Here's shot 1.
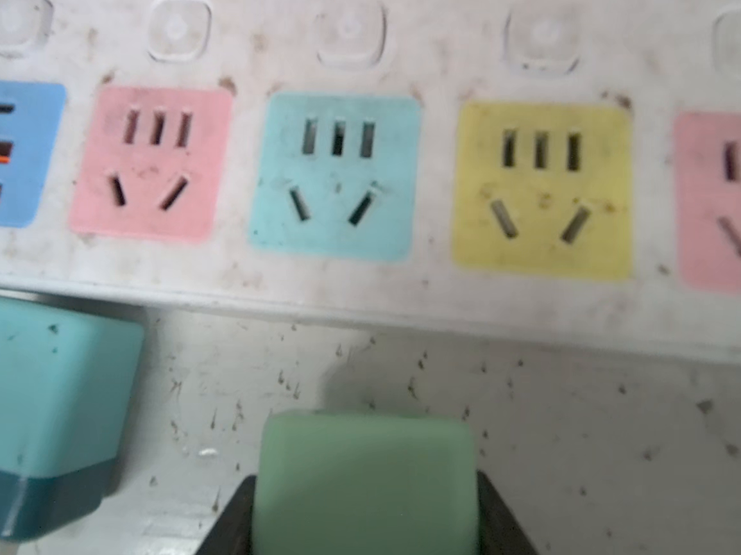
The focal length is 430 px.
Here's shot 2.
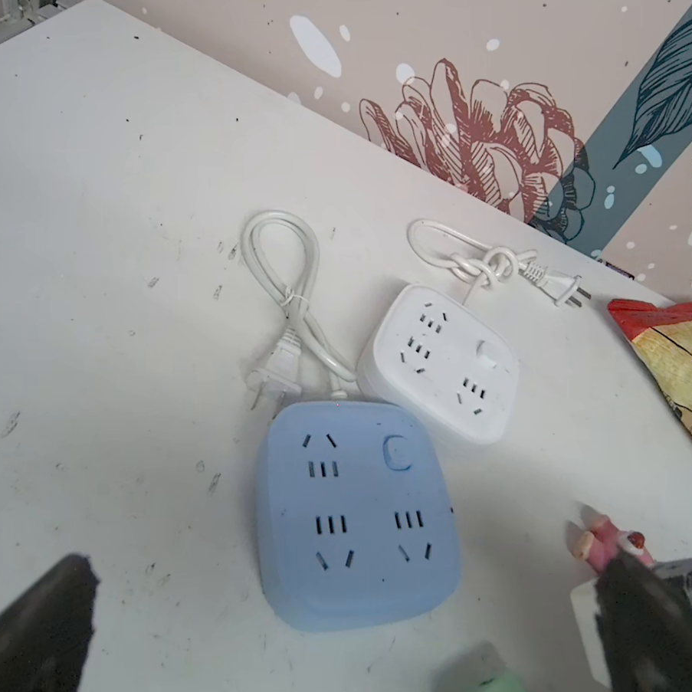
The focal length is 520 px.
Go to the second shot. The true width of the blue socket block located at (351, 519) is 102 mm.
